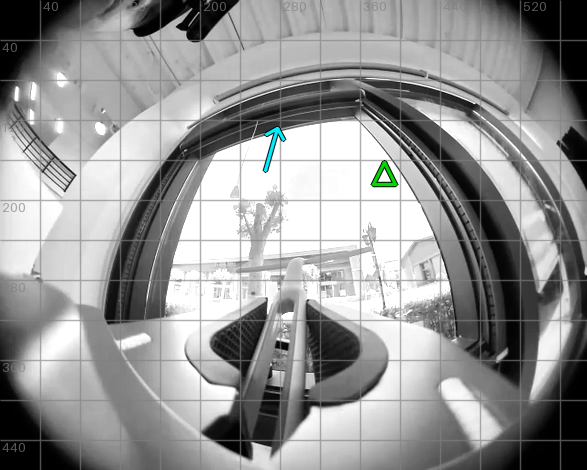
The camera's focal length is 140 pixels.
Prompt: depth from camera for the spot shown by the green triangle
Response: The spot shown by the green triangle lies at roughly 31.1 centimetres from the camera.

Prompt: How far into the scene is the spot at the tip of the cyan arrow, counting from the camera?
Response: As far as I can tell, the spot at the tip of the cyan arrow is 48.3 centimetres from the camera.

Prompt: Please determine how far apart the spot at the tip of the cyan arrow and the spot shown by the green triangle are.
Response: Going straight from the spot at the tip of the cyan arrow to the spot shown by the green triangle covers 43.9 centimetres.

